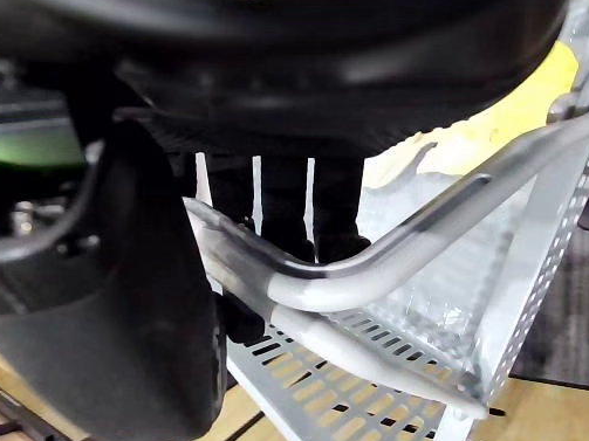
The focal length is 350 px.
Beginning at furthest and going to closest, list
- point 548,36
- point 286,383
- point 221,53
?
point 286,383 → point 548,36 → point 221,53

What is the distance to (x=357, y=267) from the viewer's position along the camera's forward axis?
0.074 m

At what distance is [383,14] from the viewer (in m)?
0.046

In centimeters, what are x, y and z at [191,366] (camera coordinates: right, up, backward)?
(-1.8, -2.5, -6.1)

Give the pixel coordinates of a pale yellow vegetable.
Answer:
[518, 109]

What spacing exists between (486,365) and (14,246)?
23.1 cm

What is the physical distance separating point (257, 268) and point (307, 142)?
3.2 cm

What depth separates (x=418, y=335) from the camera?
0.328 m

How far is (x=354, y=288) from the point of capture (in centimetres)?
7.3

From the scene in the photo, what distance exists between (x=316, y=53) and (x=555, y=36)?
0.053 meters

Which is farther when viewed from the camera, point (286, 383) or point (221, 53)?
point (286, 383)

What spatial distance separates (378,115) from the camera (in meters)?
0.062

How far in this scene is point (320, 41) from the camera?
46 mm

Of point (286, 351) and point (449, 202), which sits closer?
point (449, 202)

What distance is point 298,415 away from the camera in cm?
25.5

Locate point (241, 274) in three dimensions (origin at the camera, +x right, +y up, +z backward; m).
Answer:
(-0.012, -0.012, -0.082)

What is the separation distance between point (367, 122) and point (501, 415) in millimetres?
490

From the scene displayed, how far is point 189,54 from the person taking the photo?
4.3cm
